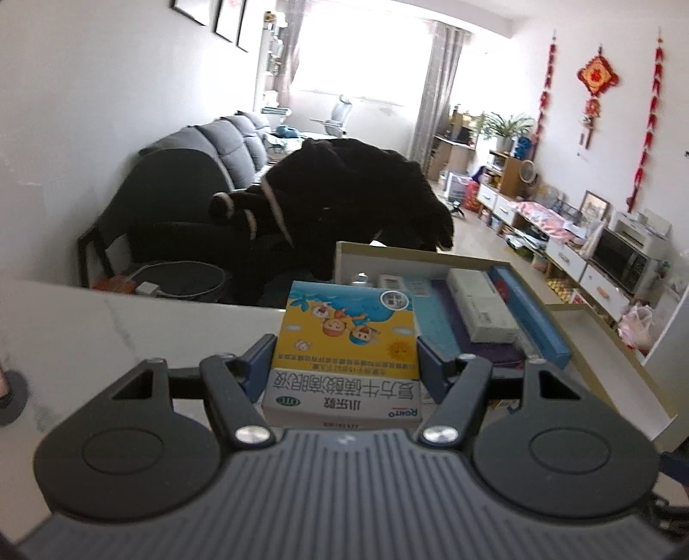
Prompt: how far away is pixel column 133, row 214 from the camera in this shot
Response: 0.854 m

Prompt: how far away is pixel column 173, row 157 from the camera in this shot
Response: 0.850 m

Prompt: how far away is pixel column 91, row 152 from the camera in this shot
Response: 0.690 m

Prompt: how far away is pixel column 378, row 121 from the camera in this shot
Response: 4.186 m

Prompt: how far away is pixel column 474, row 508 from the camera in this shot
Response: 0.038 m

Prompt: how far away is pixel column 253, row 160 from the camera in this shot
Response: 2.128 m

